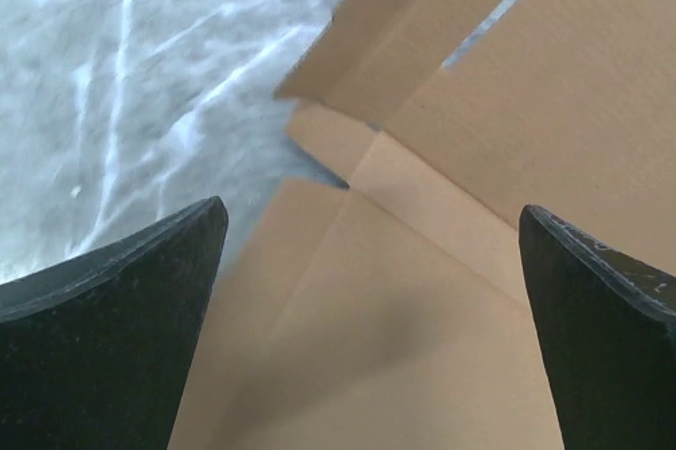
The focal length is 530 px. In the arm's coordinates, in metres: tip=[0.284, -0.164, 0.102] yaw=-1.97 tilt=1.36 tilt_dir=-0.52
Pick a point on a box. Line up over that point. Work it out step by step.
Box: at (370, 343)
Where the gripper would land: (282, 267)
Error right in the picture ≈ 0.043 m
Error up in the picture ≈ -0.025 m
Picture right, in the arm's axes = (cos(yaw), sin(yaw)) = (cos(-1.97), sin(-1.97)) = (-0.389, -0.921)
Picture up, in the arm's axes = (-sin(yaw), cos(yaw)) = (0.921, -0.389)
Move = error right · picture right + error up · picture up = 0.043 · (-0.389, -0.921) + (-0.025) · (0.921, -0.389) = (-0.040, -0.030) m
Target = tip + move = (0.284, -0.164) + (-0.040, -0.030) = (0.244, -0.194) m
Distance to move = √((-0.040)² + (-0.030)²) = 0.050 m
Already lined up (within 0.02 m)? 0.050 ≥ 0.02, so no
